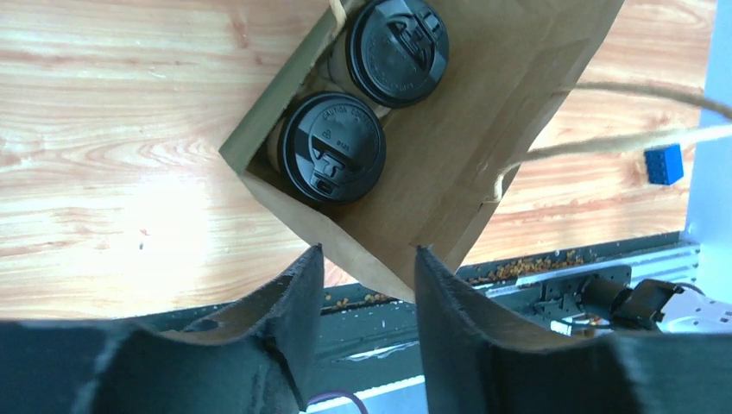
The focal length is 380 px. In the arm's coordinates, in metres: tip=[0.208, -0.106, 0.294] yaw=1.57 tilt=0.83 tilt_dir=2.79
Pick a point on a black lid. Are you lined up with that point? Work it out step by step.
Black lid: at (397, 45)
Where the gripper would land, going straight down: (332, 230)
Error right in the image ≈ 0.079 m
Error up in the image ≈ 0.131 m
Image right, in the arm's axes = (cos(yaw), sin(yaw)) = (cos(1.57), sin(1.57)) = (0.001, 1.000)
Image up, in the arm's axes = (-sin(yaw), cos(yaw)) = (-1.000, 0.001)
Move = error right × image right + error up × image up = 0.079 × (0.001, 1.000) + 0.131 × (-1.000, 0.001) = (-0.131, 0.079) m
Target = tip + move = (0.208, -0.106) + (-0.131, 0.079) = (0.077, -0.027) m
Length of the move = √((-0.131)² + 0.079²) = 0.153 m
Lined up (within 0.02 m)? 0.153 ≥ 0.02, so no
